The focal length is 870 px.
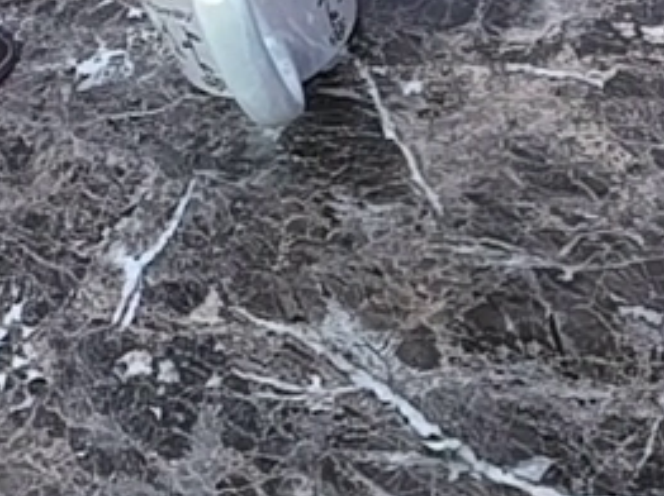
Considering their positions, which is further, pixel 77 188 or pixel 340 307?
pixel 77 188

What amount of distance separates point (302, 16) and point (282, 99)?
50 millimetres

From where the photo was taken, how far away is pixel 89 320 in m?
0.348

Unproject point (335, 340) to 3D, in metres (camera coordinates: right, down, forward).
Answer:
(0.001, 0.034, 0.318)

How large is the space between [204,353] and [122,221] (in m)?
0.075

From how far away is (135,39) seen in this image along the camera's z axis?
16.33 inches

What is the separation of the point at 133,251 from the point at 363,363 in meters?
0.112

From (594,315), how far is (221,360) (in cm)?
13.9

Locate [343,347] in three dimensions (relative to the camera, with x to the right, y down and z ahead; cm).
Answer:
(0.4, 3.6, 31.6)

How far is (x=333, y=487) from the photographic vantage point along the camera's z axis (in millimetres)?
294

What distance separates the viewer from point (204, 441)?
0.313m

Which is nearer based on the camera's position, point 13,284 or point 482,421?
point 482,421

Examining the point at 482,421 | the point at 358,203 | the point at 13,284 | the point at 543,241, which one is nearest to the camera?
the point at 482,421

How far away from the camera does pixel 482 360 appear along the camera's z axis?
302 millimetres

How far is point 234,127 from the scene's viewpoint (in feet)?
1.227

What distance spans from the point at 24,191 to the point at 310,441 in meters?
0.184

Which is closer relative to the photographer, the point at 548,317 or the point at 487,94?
the point at 548,317

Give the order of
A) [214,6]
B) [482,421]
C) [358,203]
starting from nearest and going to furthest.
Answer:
[214,6]
[482,421]
[358,203]

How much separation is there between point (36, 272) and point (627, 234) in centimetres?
24.5

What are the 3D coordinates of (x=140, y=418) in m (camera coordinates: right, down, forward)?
(-0.074, 0.064, 0.322)

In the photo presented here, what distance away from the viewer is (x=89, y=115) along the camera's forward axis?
39.8 centimetres

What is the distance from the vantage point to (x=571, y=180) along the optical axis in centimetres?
32.6

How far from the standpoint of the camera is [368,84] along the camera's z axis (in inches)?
14.48
